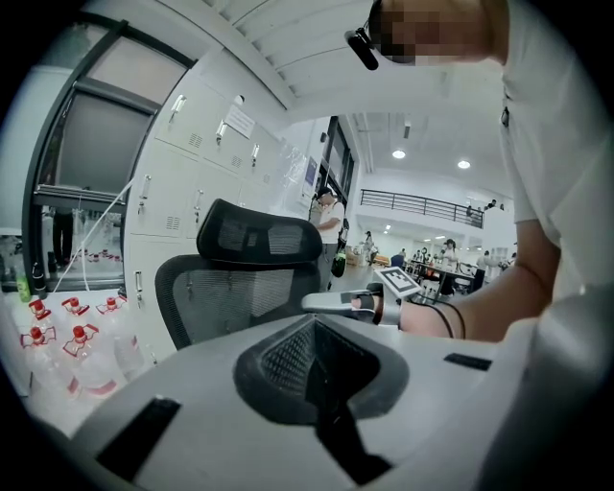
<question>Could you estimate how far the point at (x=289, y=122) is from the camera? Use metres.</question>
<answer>1.64 m</answer>
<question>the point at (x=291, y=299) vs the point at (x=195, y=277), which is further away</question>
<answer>the point at (x=291, y=299)</answer>
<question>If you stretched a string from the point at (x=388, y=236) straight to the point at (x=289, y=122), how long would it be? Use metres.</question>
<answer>7.36 m</answer>
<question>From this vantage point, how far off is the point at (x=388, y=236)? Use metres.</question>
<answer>7.32 m</answer>
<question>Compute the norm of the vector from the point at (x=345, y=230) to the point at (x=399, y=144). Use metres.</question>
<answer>5.50 m</answer>
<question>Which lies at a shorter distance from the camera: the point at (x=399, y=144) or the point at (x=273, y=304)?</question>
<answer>the point at (x=273, y=304)</answer>
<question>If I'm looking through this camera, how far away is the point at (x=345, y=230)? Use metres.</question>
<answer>1.92 m</answer>
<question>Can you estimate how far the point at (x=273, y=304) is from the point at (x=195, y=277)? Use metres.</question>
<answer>0.25 m</answer>
